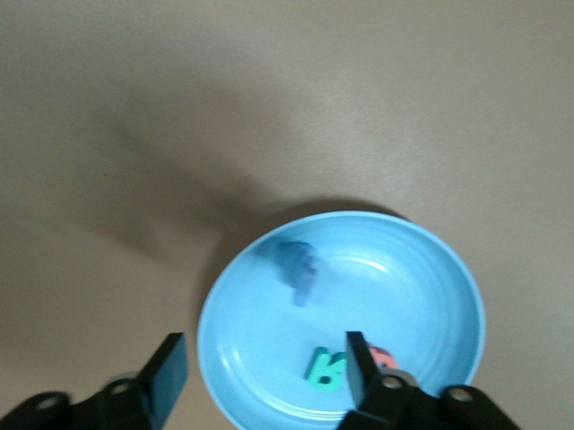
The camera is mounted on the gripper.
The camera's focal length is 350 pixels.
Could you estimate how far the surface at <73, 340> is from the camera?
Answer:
Approximately 25.3 cm.
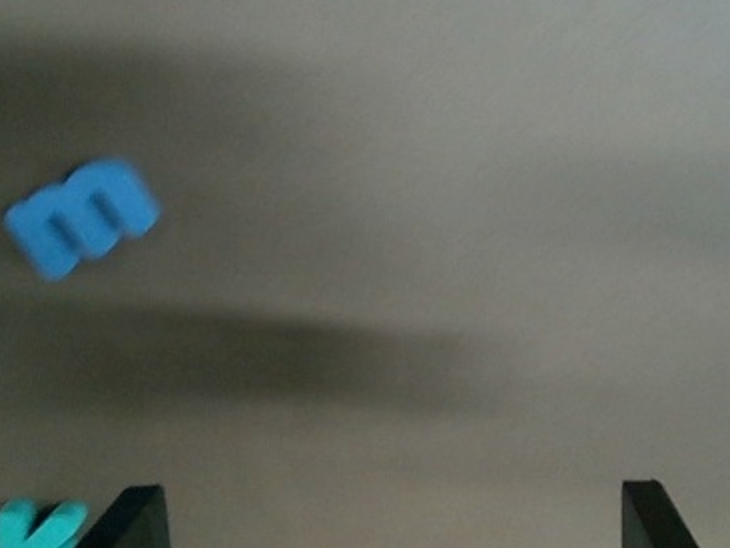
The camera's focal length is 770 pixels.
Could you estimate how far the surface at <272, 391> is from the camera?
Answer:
Approximately 24.8 cm.
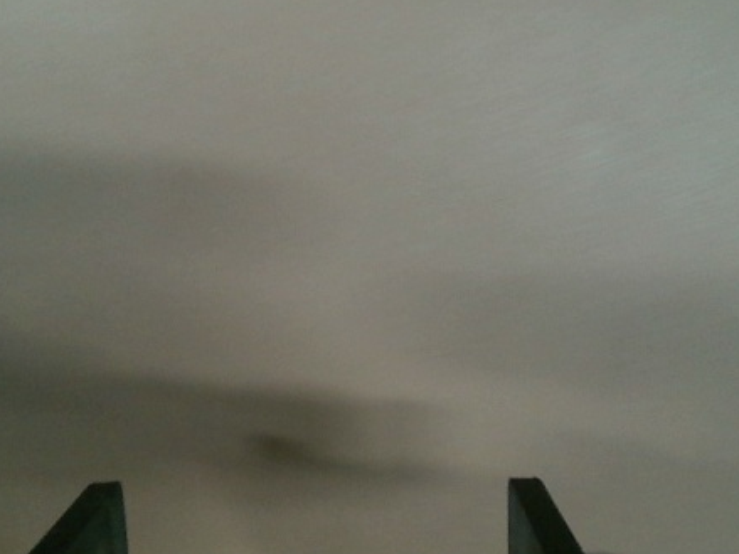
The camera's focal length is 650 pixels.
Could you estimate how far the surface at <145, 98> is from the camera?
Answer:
Approximately 19.0 cm.
